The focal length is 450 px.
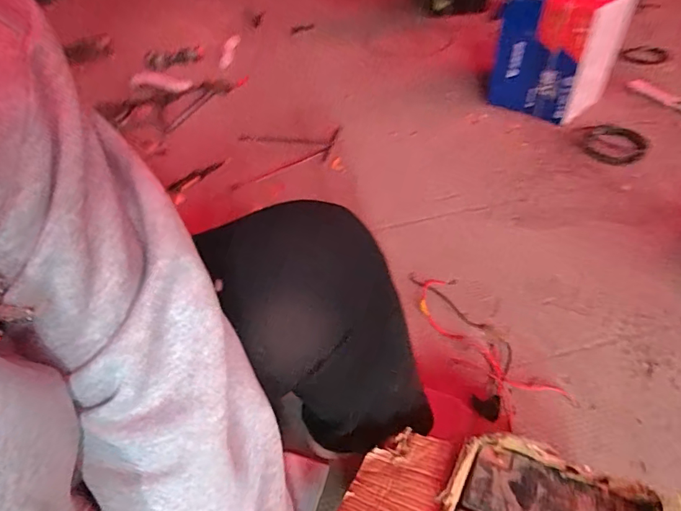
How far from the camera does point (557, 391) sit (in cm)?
71.5

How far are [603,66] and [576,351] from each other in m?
0.867

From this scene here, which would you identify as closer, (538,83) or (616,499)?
(616,499)

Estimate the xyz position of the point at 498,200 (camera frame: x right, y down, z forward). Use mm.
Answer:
(371, -129, 1045)

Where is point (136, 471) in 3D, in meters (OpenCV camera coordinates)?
(-0.119, 0.126, 0.261)

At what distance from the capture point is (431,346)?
78.5cm

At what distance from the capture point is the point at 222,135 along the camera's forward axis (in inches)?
50.54

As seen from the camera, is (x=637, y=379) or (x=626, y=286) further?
(x=626, y=286)

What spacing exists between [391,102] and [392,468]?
1.168 m

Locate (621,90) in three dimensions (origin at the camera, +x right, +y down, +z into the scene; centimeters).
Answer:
(82.3, -48.2, 130.2)

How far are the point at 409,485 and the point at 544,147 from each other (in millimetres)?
983

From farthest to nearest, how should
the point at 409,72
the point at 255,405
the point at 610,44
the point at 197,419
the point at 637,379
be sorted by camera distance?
the point at 409,72, the point at 610,44, the point at 637,379, the point at 255,405, the point at 197,419

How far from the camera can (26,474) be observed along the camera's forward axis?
0.621 feet

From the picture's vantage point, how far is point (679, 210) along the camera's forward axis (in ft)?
3.235

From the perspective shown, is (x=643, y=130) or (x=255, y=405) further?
(x=643, y=130)

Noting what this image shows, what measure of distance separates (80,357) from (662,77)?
172.7cm

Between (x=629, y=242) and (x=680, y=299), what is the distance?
15.6 centimetres

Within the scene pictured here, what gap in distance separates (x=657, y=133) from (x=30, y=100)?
1480mm

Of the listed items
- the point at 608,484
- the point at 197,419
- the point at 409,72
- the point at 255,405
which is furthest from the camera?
the point at 409,72

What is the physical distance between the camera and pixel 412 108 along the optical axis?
1.366m

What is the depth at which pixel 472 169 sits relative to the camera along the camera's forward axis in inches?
45.70

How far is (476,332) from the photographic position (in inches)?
31.56

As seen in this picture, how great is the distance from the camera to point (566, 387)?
725 millimetres
